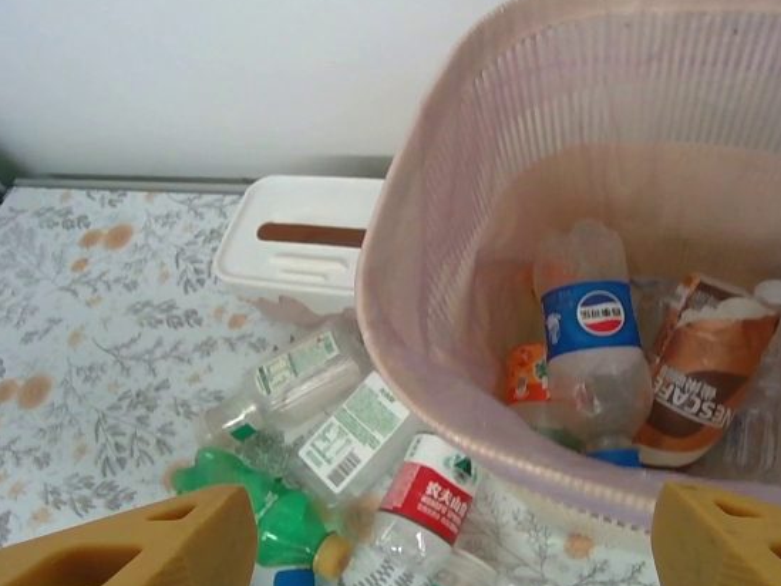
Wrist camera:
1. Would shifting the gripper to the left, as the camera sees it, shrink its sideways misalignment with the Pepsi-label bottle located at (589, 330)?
no
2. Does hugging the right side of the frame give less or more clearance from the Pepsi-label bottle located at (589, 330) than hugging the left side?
less
